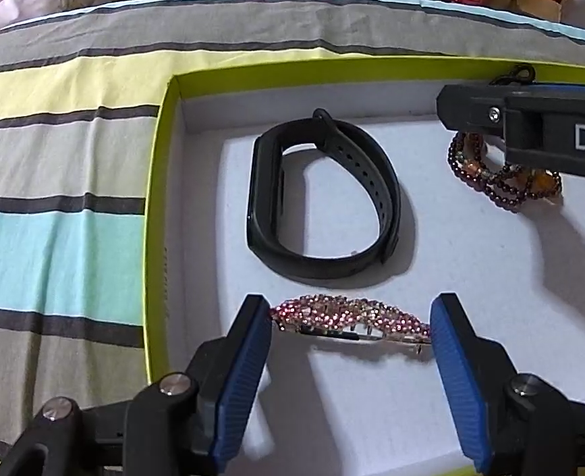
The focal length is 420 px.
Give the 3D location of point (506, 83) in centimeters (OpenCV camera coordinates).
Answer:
(10.2, -7.4, 17.0)

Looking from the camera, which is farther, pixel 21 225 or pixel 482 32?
pixel 482 32

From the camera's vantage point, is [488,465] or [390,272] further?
[390,272]

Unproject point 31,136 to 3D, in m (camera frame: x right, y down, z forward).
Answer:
(-0.134, -0.046, 0.176)

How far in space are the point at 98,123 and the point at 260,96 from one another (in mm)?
82

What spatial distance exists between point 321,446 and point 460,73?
16.1 centimetres

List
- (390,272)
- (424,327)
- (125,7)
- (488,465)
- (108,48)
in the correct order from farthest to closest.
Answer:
(125,7)
(108,48)
(390,272)
(424,327)
(488,465)

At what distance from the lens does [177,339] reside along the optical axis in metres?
0.120

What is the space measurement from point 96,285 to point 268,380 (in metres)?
0.071

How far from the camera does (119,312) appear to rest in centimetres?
13.7

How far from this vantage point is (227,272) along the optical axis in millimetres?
144

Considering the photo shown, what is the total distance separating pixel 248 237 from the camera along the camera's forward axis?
13.7 cm

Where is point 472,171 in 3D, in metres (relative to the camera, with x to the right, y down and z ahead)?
(0.075, -0.027, 0.161)

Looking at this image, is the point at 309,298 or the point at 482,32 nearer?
the point at 309,298

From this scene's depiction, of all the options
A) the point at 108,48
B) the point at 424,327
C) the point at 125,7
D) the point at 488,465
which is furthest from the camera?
the point at 125,7

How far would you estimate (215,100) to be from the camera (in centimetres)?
16.1

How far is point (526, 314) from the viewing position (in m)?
0.136

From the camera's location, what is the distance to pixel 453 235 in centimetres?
15.2

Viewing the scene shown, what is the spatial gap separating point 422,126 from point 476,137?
0.026 metres

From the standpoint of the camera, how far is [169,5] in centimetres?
22.9

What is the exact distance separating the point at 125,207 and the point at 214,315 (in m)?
0.059

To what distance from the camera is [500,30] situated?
22.9cm

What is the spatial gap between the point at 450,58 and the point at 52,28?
254mm
